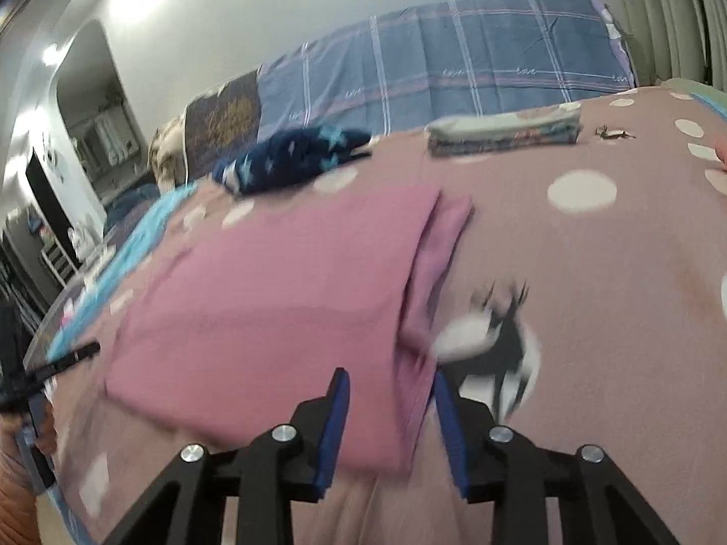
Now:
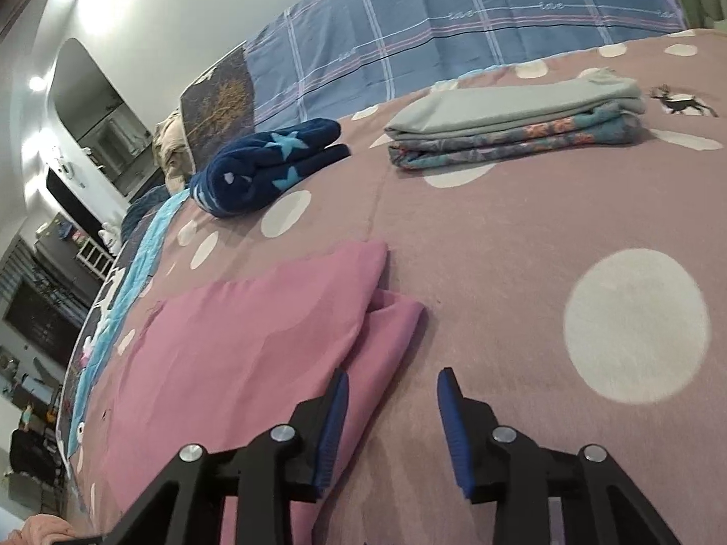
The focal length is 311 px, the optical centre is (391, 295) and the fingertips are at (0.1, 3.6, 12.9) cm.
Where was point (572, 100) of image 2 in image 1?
[542, 121]
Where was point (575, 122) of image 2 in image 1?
[541, 131]
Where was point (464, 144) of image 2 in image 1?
[477, 140]
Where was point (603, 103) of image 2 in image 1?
[559, 122]
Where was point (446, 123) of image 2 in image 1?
[464, 130]
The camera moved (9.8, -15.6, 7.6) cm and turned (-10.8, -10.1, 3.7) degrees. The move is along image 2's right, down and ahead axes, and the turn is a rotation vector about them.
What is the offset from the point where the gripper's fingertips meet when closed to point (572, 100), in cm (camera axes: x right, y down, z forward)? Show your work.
Same point in image 1: (542, 121)
Lens distortion: too large to triangulate
Depth ≈ 16.7 cm
Right of the camera ≈ 13.5 cm
Down from the camera ≈ -14.5 cm
From the fingertips = (right, down, depth) - fingertips = (13.5, -14.5, 16.7) - (0.1, 3.6, 12.9) = (13.4, -18.1, 3.8) cm
Would the fingertips close on that exact spot? no
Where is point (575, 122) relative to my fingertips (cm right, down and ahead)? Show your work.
Same point in image 1: (541, 131)
Lens distortion: too large to triangulate
Depth ≈ 16.5 cm
Right of the camera ≈ 13.0 cm
Down from the camera ≈ -12.2 cm
From the fingertips = (right, down, depth) - fingertips = (13.0, -12.2, 16.5) - (0.1, 3.6, 12.9) = (12.9, -15.8, 3.6) cm
Would the fingertips close on that exact spot? no
